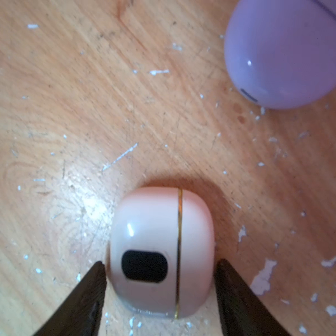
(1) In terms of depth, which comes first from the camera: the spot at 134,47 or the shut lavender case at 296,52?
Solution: the shut lavender case at 296,52
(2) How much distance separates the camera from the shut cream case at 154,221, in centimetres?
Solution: 7.5 cm
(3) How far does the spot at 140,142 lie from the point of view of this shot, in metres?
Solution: 0.095 m
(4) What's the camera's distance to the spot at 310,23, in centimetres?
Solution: 6.8 cm
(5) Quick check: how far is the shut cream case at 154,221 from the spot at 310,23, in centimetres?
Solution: 8.9 cm
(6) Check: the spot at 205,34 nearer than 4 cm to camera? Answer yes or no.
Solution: no
